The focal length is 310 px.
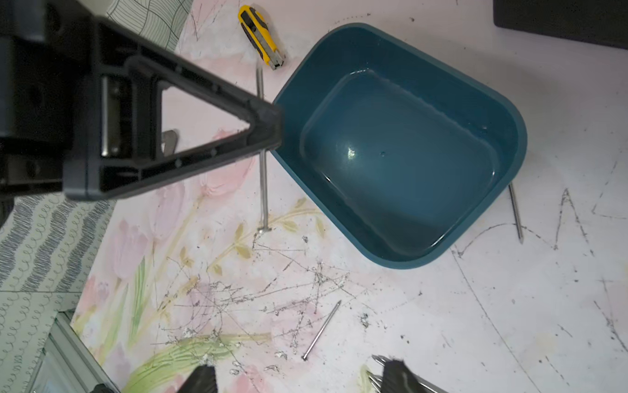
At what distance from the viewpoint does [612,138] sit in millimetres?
274

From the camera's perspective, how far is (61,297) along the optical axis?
59.6 cm

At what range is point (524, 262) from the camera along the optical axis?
279 millimetres

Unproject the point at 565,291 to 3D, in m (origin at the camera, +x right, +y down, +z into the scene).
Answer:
(0.203, 0.072, 0.262)

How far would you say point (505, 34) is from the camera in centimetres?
33.4

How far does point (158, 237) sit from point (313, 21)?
1.330ft

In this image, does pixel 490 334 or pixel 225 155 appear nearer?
pixel 225 155

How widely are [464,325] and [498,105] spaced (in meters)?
0.178

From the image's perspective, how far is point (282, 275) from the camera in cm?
38.5

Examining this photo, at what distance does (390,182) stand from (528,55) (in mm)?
173

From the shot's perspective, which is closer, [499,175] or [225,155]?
[225,155]

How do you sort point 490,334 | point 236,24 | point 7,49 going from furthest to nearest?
point 236,24 → point 490,334 → point 7,49

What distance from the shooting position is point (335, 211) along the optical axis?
12.51 inches

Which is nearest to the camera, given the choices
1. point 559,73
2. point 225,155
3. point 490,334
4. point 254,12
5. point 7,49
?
point 7,49

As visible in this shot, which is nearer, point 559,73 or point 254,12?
point 559,73

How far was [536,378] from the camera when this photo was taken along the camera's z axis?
0.257 m

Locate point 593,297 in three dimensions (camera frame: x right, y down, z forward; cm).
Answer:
(21.7, 7.4, 25.4)

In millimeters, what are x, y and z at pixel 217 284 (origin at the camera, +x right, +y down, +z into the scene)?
(-137, 116, 428)

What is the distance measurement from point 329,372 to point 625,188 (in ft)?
0.990

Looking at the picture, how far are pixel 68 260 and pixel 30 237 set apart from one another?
85 mm

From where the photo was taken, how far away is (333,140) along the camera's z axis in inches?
15.48

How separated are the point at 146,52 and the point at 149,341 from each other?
470 mm

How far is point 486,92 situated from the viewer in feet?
0.863
